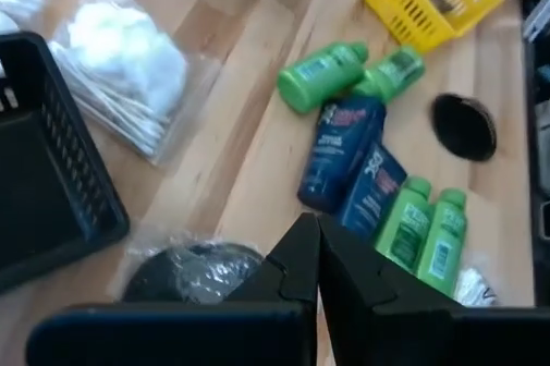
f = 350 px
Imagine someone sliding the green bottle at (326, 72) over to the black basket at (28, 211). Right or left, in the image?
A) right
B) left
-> B)
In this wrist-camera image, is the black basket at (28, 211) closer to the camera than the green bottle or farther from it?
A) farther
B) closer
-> B)
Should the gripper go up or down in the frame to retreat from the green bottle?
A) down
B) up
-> A)
